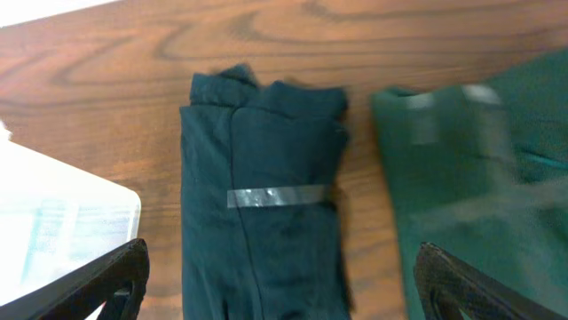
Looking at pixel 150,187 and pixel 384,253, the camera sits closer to pixel 384,253.
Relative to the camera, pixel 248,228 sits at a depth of 20.8 cm.
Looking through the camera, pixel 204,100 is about 25.0 cm away.
